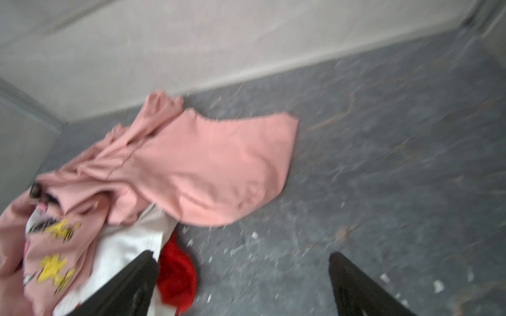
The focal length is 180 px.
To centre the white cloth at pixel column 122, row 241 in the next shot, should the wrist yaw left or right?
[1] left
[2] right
1
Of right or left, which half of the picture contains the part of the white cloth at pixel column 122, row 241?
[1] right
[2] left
2
